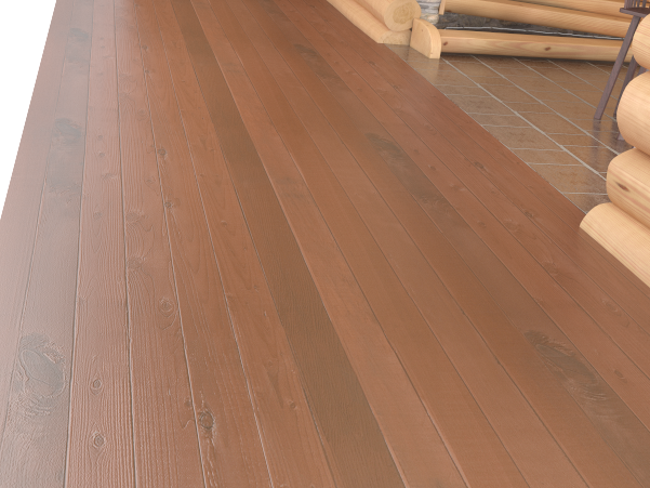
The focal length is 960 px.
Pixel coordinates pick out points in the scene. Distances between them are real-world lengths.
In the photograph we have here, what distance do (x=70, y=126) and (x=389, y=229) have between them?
2154 mm

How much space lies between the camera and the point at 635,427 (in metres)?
3.33

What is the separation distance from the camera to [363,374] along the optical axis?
3.46 meters

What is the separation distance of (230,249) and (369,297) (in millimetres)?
704

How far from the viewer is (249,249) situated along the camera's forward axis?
4.35 meters

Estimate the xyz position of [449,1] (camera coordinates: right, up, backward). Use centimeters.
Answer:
(121, 237, -926)

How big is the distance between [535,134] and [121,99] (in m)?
2.87

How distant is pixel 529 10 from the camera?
9.35m

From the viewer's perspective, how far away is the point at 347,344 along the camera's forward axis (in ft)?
12.0

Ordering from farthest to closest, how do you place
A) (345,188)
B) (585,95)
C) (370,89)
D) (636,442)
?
(585,95)
(370,89)
(345,188)
(636,442)

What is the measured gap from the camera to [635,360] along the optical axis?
3780mm

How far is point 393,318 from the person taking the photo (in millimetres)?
3885

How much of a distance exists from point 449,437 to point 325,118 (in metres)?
3.66

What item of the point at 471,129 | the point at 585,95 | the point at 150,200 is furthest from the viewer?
the point at 585,95

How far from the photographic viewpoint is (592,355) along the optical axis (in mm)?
3782

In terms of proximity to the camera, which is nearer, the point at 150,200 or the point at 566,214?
the point at 150,200

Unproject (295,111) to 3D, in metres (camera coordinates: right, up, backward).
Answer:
(-0.20, 0.90, -6.55)

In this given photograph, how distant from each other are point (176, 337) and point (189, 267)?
0.60 meters

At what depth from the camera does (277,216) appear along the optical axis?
15.6ft

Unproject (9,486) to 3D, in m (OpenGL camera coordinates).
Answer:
(-0.87, -0.67, -2.70)

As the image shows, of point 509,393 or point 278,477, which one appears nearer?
point 278,477

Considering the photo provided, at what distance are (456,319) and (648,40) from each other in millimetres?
1822

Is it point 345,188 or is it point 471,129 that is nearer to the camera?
point 345,188
